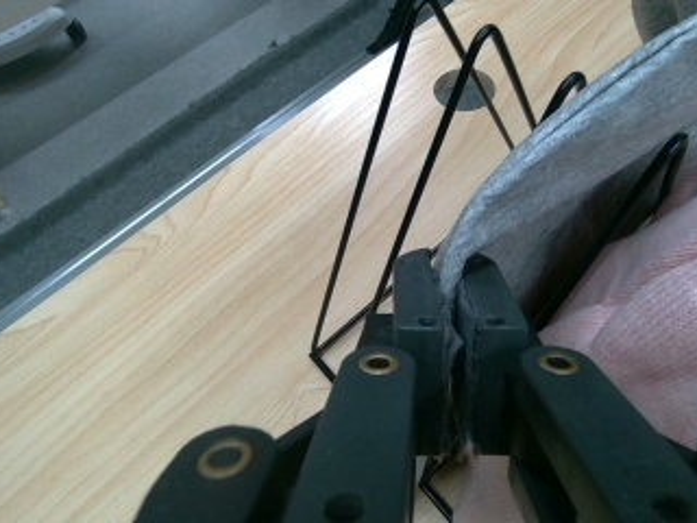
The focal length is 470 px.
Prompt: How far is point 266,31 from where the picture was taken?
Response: around 138.2 cm

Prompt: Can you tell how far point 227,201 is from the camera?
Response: around 35.2 cm

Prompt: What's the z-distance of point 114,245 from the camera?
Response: around 109.1 cm

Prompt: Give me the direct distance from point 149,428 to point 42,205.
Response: around 111.8 cm

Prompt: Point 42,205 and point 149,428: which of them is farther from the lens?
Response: point 42,205

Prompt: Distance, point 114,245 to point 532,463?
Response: around 115.9 cm

